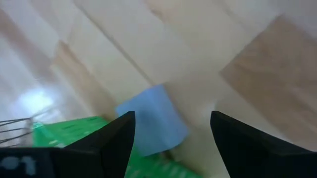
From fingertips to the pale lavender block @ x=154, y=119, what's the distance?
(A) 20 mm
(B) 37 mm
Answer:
(A) 20 mm
